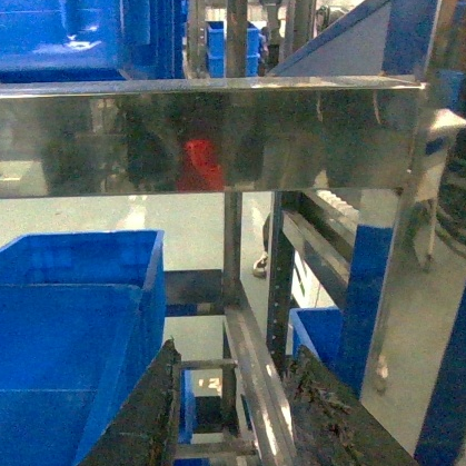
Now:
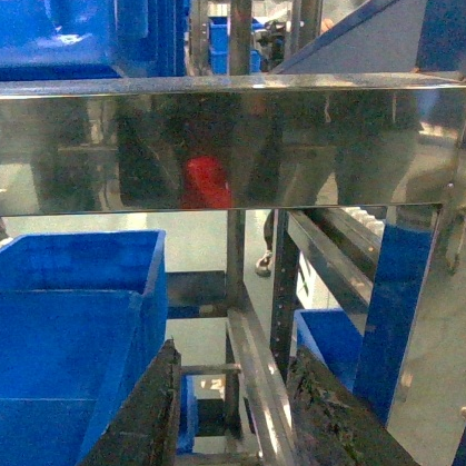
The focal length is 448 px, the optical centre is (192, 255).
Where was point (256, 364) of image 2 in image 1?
[252, 360]
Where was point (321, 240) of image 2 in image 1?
[315, 239]
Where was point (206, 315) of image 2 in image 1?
[203, 313]
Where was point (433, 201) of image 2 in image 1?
[394, 186]
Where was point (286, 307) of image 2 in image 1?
[282, 306]
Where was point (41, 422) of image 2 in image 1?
[44, 412]
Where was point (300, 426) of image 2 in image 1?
on the gripper
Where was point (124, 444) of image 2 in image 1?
on the gripper
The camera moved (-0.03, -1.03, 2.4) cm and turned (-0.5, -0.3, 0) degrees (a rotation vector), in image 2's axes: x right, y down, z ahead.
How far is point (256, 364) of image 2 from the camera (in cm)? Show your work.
Same point in image 1: (252, 360)
Lens distortion: small
Without the rotation = (252, 360) rotated by (0.5, 0.3, 0) degrees = (254, 356)
Parallax in y = 356 - 364 = -8 px, too small to triangulate
Depth ≈ 72.7 cm
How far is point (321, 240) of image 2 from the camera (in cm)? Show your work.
Same point in image 1: (315, 239)
Lens distortion: small
Without the rotation = (315, 239) rotated by (0.5, 0.3, 0) degrees = (318, 235)
Parallax in y = 235 - 240 = -5 px, too small to triangulate
Depth ≈ 70.3 cm
